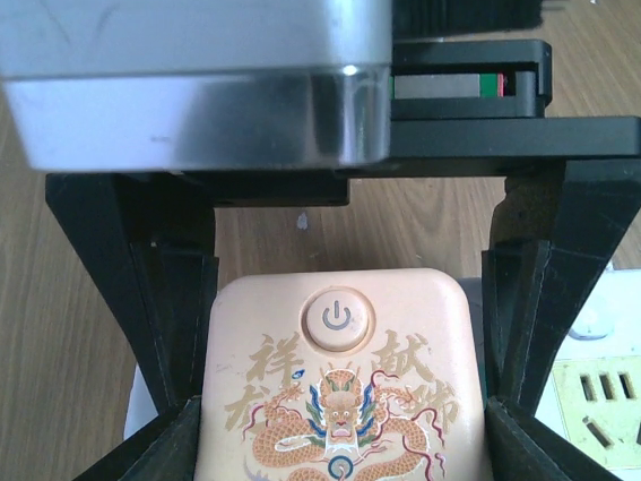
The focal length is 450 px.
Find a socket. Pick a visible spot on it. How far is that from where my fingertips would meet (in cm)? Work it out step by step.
Where the fingertips would meet: at (345, 427), depth ≈ 9.5 cm
Socket: at (616, 417), depth ≈ 13.7 cm
Forward = object depth - fingertip depth = 13.7 - 9.5 = 4.2 cm
Right of the fingertips ≈ 8.5 cm
Down from the fingertips ≈ 1.2 cm
Total distance = sqrt(forward^2 + right^2 + down^2) = sqrt(4.2^2 + 8.5^2 + 1.2^2) = 9.6 cm
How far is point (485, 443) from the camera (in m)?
0.082
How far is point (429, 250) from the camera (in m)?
0.199
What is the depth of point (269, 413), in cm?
8.4
